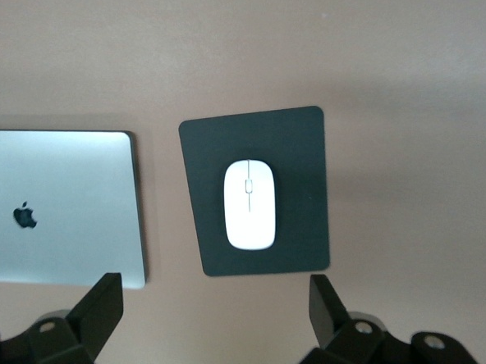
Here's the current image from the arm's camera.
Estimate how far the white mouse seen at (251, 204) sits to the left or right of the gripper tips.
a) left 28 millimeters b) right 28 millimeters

b)

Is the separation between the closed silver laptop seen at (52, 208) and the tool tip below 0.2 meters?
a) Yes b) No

b)

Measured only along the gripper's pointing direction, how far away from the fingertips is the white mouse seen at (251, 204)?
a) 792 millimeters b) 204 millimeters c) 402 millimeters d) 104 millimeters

b)

